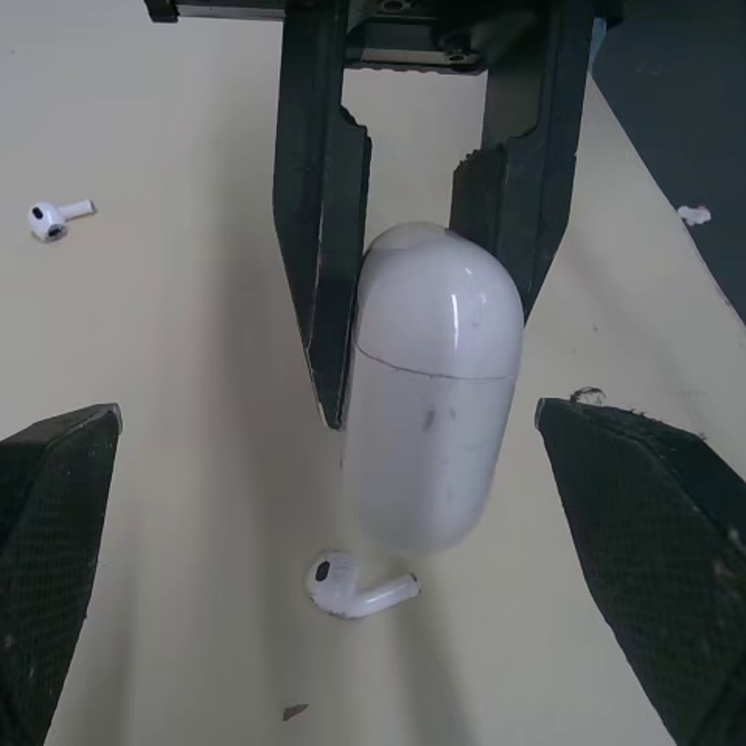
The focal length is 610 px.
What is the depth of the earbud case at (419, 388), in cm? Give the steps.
True span ≈ 2.3 cm
Edge pixels: (349, 381), (511, 399)
Span in pixels = √((511 - 349)² + (399 - 381)²) = 163 px
Depth = focal length · true span / span in pixels = 610 · 2.3 / 163 = 8.6 cm
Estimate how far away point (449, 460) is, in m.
0.08
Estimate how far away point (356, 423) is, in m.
0.09
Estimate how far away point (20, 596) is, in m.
0.06
